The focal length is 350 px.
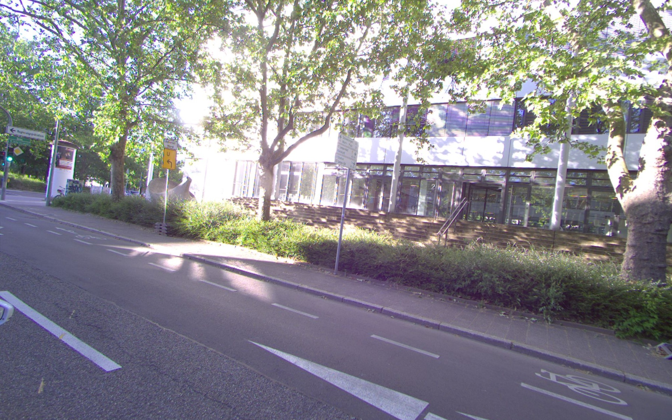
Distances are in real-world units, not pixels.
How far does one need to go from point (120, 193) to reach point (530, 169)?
21374mm

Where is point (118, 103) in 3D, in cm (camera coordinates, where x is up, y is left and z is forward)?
(486, 954, 1505)

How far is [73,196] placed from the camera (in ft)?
60.6

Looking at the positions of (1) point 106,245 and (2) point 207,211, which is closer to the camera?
(1) point 106,245

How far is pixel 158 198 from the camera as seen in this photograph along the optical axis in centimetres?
1546

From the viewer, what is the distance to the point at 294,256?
10.4 metres

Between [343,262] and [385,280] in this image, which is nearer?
[385,280]

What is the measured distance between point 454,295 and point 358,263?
2570 millimetres

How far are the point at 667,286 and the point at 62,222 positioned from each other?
62.3 feet

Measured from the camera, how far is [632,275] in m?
6.66

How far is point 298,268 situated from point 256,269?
49.2 inches

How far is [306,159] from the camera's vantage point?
86.6 ft

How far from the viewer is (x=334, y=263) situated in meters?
9.62

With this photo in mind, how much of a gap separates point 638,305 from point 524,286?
182 centimetres

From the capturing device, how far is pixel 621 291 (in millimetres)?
6412

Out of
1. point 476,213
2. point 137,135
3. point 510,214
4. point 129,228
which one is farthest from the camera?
point 476,213

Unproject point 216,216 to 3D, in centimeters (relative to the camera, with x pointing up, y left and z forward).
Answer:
(11, 447, 1277)

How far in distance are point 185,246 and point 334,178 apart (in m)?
16.8

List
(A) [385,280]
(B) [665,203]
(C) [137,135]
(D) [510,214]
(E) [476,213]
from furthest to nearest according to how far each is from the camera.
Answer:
(E) [476,213], (C) [137,135], (D) [510,214], (A) [385,280], (B) [665,203]

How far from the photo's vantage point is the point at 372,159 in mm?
23482

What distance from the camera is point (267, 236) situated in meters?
11.2

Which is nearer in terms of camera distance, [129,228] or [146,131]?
[129,228]

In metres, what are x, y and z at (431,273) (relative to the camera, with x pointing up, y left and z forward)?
(-1.23, -2.24, 8.23)
